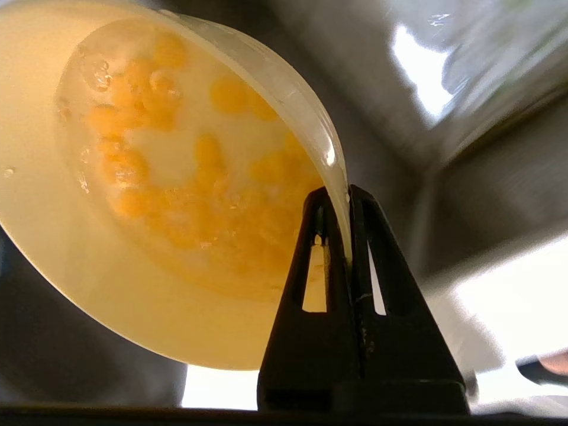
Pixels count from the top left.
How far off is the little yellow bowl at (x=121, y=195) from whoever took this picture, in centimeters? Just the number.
18.4
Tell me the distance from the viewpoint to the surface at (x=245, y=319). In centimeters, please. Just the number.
18.2
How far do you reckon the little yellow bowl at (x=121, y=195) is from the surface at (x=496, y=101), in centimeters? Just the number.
39.5
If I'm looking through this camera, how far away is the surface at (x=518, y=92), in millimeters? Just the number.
391
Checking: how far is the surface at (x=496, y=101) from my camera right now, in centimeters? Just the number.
40.2
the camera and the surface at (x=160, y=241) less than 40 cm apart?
yes
